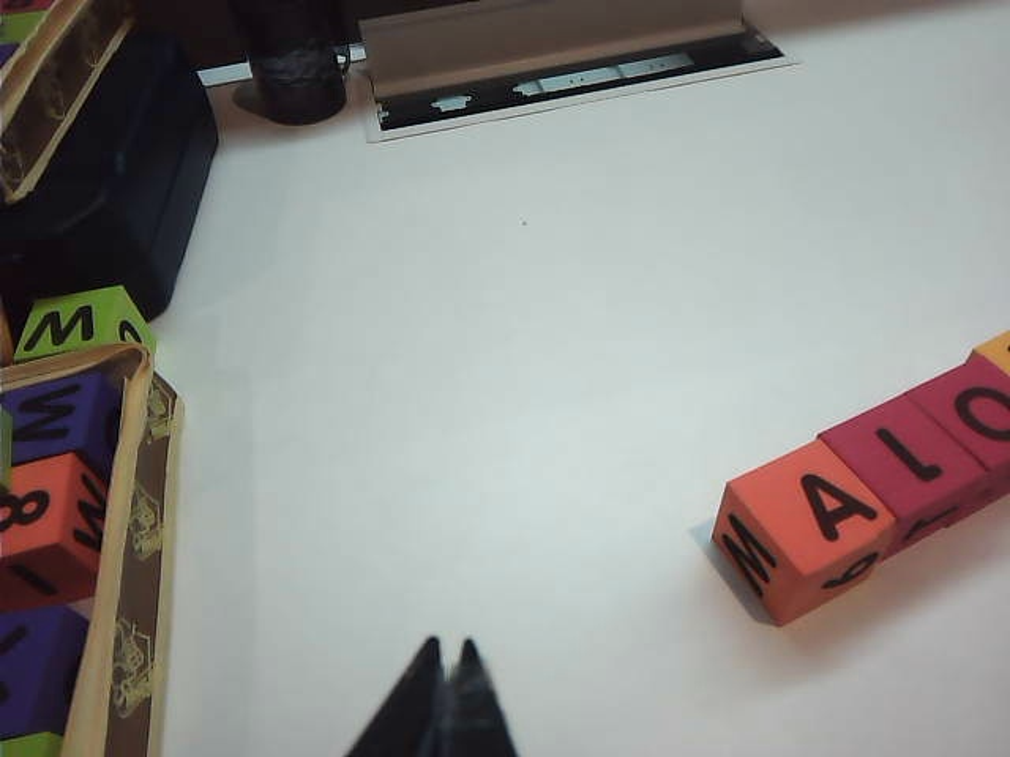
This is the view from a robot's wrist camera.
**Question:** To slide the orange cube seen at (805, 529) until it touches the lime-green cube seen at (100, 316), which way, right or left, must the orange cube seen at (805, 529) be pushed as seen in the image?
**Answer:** left

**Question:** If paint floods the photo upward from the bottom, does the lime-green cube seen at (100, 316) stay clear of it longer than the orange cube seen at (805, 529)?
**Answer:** yes

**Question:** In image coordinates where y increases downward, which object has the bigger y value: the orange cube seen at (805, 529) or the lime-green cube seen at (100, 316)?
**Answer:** the orange cube

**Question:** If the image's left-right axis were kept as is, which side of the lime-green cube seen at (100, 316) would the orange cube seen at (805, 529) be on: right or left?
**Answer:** right

